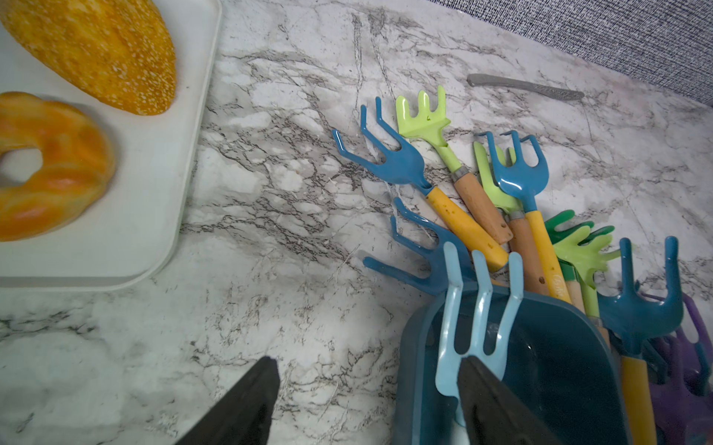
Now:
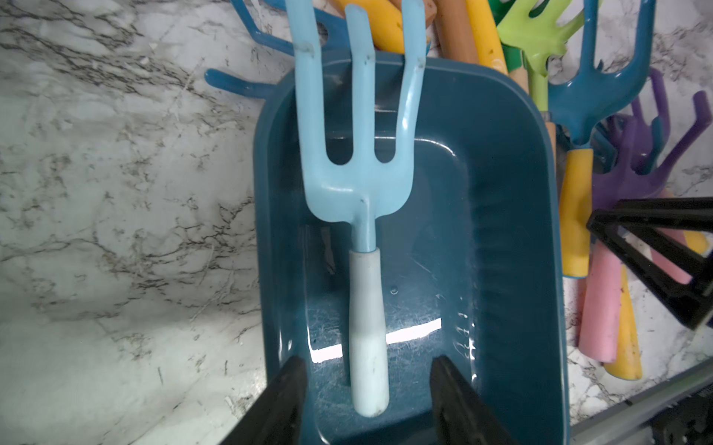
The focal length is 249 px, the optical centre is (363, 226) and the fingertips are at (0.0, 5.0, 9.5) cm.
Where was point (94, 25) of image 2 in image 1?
[305, 218]
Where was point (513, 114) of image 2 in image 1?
[582, 335]
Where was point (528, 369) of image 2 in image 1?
out of view
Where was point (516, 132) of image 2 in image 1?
[585, 347]
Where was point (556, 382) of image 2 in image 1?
out of view
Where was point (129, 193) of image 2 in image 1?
[294, 330]
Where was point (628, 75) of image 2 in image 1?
[667, 309]
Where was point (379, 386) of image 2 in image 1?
out of view
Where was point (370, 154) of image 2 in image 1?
[480, 348]
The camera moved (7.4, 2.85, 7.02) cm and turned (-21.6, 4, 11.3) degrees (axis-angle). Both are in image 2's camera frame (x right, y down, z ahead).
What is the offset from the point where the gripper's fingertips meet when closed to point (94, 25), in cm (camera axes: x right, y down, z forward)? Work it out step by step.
Same point in image 1: (305, 218)
Lens distortion: small
With the camera's turn undone = (305, 218) rotated by (21.6, -4, -11.3) degrees = (270, 133)
Parallax in x = 270 − 94 = 176 px
Pixels from centre = 270 − 363 = -93 px
Depth = (focal length × move right − pixels from centre × move ahead) / parallax = (249 × 7.4 − (-93) × 7.02) / 176 = (1842.6 − (-652.86)) / 176 = 2495.46 / 176 = 14.2 cm
Right of the camera ≈ -15.4 cm
Down from the camera ≈ -10.8 cm
Offset = (right, down, depth) − fingertips = (-15.4, -10.8, 14.2) − (0.0, 5.0, 9.5) = (-15.4, -15.8, 4.7) cm
Between the fingers? no
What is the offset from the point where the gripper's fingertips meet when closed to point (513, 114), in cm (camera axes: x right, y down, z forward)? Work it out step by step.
Same point in image 1: (582, 335)
Lens distortion: small, but non-square pixels can throw off triangulation
Estimated depth ≈ 14.5 cm
Right of the camera ≈ 8.7 cm
Down from the camera ≈ -6.2 cm
Offset = (right, down, depth) − fingertips = (8.7, -6.2, 14.5) − (0.0, 5.0, 9.5) = (8.7, -11.2, 5.0) cm
Between the fingers? no
